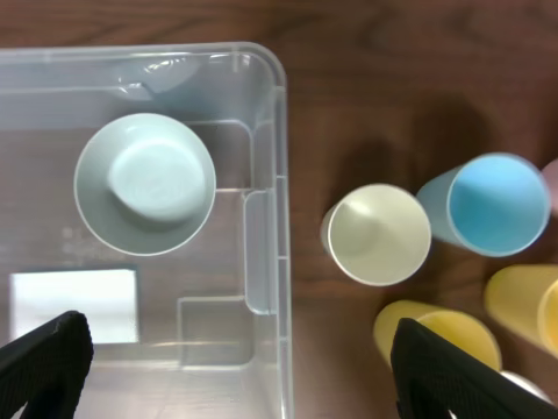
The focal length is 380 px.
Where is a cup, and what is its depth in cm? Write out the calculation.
Pixel: (374, 233)
Endpoints: (346, 197), (412, 274)
Apparent span = √((412 - 346)² + (274 - 197)²) = 101 px
Actual span ≈ 8.2 cm
Distance from the camera = focal length · actual span / apparent span = 380 · 8.2 / 101 = 30.9 cm
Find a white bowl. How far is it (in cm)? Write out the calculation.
Pixel: (144, 175)
Endpoints: (145, 114), (145, 255)
Apparent span = 255 - 114 = 141 px
Actual span ≈ 12.1 cm
Distance from the camera = focal length · actual span / apparent span = 380 · 12.1 / 141 = 32.6 cm
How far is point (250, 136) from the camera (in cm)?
37.3
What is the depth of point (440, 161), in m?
0.370
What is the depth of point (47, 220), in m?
0.375
